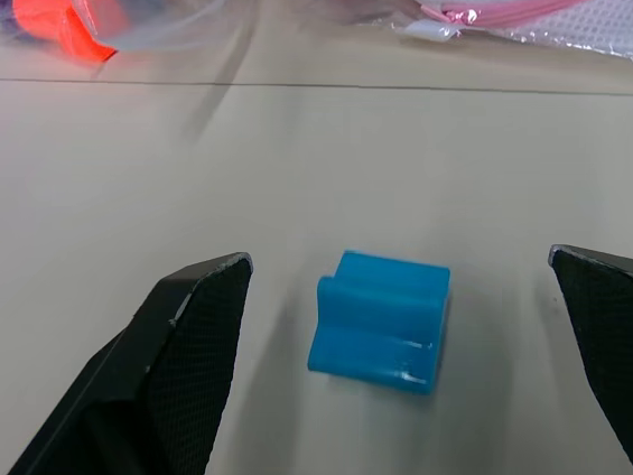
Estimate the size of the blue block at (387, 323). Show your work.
Actual span ≈ 3.1 cm
Edges: (317, 311), (444, 333)
Span in the image = √((444 − 317)² + (333 − 311)²) = 129 px
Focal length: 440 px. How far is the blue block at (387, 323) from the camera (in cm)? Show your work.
Depth = focal length × actual span ÷ span in the image = 440 × 3.1 ÷ 129 = 10.6 cm
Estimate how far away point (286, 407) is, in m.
0.11
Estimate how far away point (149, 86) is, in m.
0.21
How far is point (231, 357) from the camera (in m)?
0.09
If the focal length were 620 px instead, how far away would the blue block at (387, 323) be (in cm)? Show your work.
Depth = focal length × actual span ÷ span in the image = 620 × 3.1 ÷ 129 = 14.9 cm
